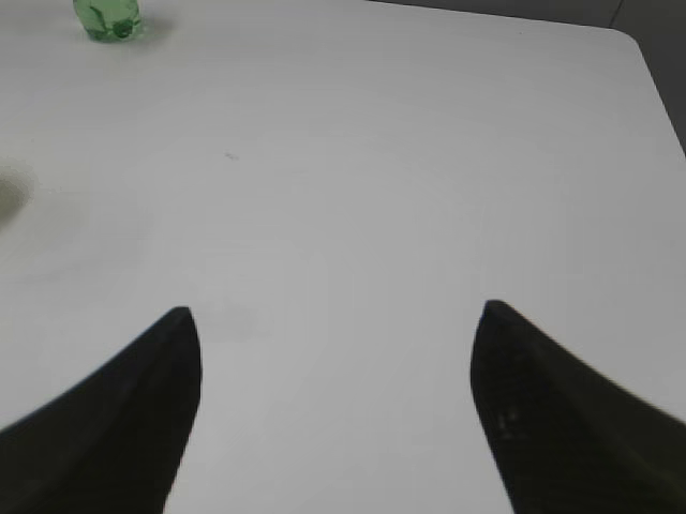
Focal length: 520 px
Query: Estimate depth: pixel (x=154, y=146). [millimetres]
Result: 454 millimetres
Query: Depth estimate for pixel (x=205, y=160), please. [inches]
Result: 17.6 inches
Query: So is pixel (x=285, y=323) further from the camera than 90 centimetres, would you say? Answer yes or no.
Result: no
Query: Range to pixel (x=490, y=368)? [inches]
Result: 4.3 inches
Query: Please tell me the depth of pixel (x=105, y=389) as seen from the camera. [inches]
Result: 3.3 inches
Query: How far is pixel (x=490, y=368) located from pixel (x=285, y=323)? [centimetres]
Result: 25.6 centimetres
